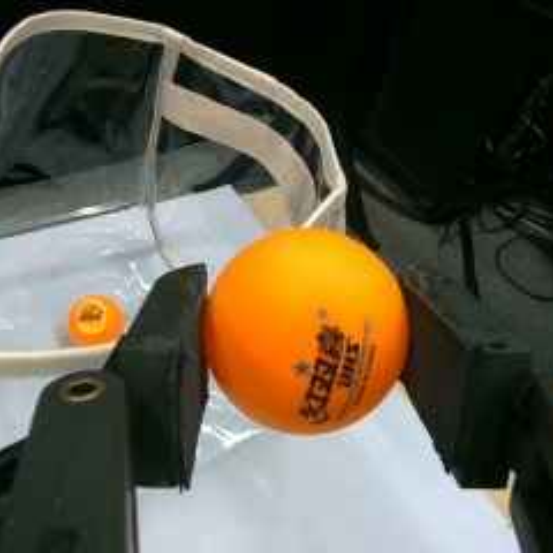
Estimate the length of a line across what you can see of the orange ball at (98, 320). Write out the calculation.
Actual size: about 3.9 cm
Endpoints: (67, 320), (123, 320)
Size in pixels = 123 - 67 = 56 px
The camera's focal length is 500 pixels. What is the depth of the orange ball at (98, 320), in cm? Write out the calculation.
Distance from the camera = focal length * actual size / size in pixels = 500 * 3.9 / 56 = 34.8 cm
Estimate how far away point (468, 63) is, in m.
1.322
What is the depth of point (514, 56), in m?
1.246
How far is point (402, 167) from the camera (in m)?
1.640
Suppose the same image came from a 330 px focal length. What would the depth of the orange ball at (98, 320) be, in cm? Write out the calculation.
Distance from the camera = focal length * actual size / size in pixels = 330 * 3.9 / 56 = 23.0 cm
